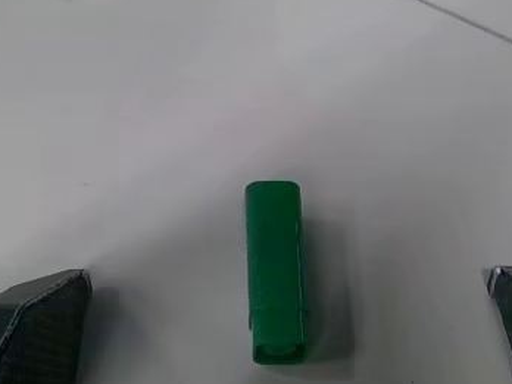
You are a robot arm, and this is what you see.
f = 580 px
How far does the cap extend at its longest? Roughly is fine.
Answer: 3 cm
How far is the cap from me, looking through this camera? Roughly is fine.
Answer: 10 cm
